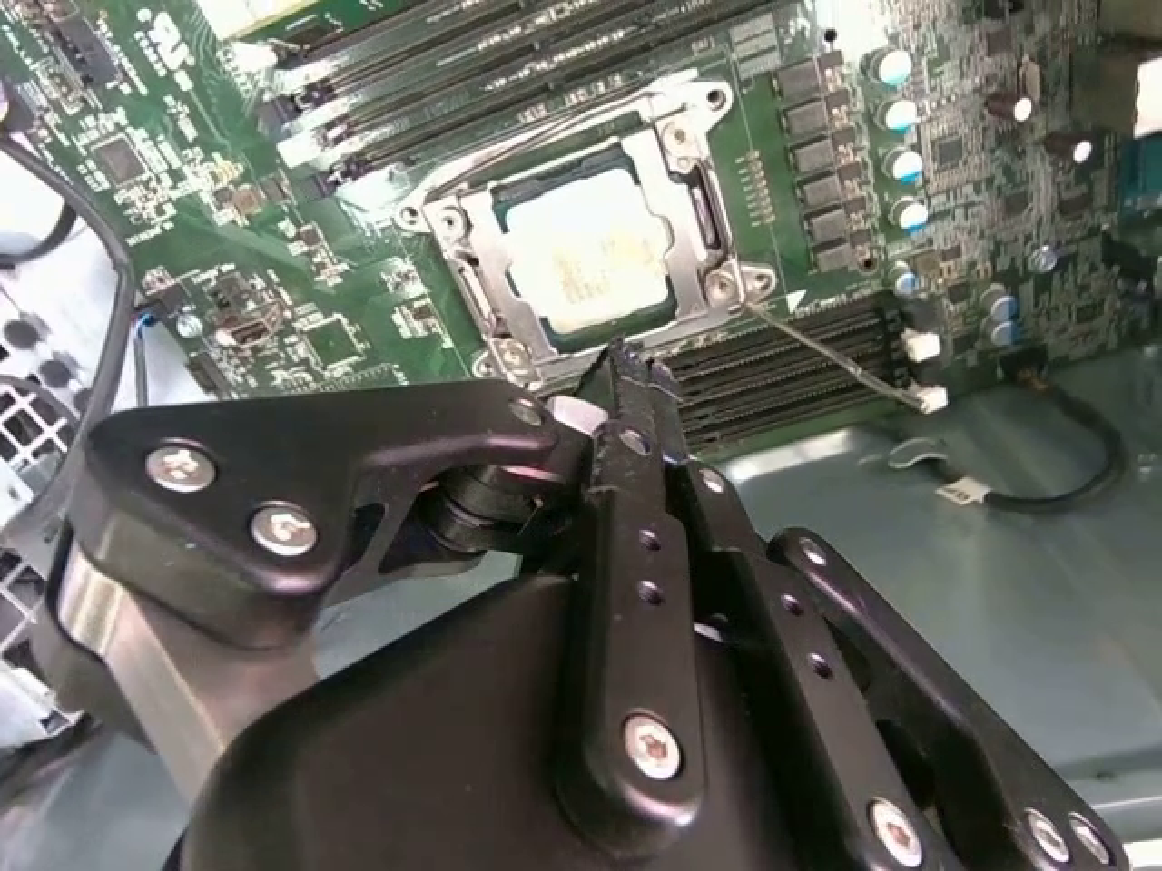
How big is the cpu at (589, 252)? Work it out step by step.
True span ≈ 4.7 cm
Edge pixels: (513, 280), (662, 226)
Span in the image = √((662 - 513)² + (280 - 226)²) = 158 px
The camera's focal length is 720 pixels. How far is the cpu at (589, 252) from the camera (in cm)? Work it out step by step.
Distance from the camera = focal length × true span / span in the image = 720 × 4.7 / 158 = 21.4 cm
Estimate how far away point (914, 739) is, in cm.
9.4
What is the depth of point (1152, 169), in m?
0.195
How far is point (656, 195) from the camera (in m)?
0.203
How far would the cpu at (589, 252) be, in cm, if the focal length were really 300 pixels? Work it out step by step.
Distance from the camera = focal length × true span / span in the image = 300 × 4.7 / 158 = 8.9 cm
